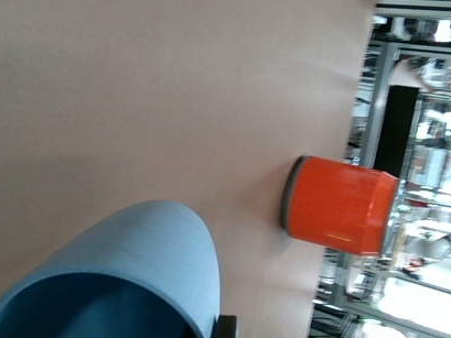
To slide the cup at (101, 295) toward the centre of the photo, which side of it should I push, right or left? left
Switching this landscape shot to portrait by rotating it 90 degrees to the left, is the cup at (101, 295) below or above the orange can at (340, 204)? below
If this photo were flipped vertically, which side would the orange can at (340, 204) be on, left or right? right
